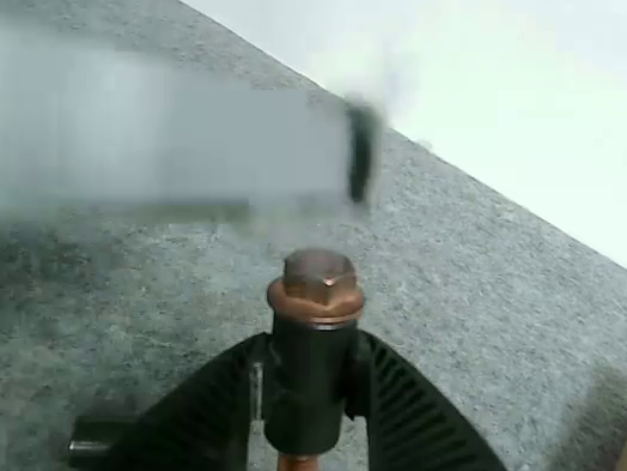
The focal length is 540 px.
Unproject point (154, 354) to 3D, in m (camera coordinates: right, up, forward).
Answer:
(-0.070, -0.052, 0.241)

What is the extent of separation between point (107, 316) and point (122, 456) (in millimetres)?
180

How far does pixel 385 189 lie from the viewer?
407mm

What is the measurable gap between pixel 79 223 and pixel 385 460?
0.247 m

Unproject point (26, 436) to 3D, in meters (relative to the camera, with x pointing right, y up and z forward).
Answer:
(-0.104, -0.073, 0.200)

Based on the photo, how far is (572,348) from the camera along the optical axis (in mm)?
328

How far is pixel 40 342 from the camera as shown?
0.231 m

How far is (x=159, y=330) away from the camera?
0.252 meters

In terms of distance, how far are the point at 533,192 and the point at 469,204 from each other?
0.062m

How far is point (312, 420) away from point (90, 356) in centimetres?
15.3

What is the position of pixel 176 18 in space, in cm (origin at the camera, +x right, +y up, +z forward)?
(-13.2, 20.9, 53.3)

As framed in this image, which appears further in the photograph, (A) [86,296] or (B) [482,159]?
(B) [482,159]

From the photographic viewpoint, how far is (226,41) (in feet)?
1.731

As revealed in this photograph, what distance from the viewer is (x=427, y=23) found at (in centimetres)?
44.2

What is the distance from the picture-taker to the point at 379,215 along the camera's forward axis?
14.87 inches

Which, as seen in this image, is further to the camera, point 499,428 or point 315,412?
point 499,428

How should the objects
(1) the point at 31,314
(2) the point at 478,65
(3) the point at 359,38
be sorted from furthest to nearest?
(3) the point at 359,38 > (2) the point at 478,65 > (1) the point at 31,314

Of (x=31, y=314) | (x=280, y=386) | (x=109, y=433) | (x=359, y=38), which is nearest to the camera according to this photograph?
(x=280, y=386)

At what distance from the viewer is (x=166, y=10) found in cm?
54.2

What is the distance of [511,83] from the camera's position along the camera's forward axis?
1.390ft

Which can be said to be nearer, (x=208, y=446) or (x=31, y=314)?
(x=208, y=446)

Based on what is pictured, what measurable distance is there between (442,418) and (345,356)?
0.080 ft

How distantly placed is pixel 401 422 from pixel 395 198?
1.040 feet
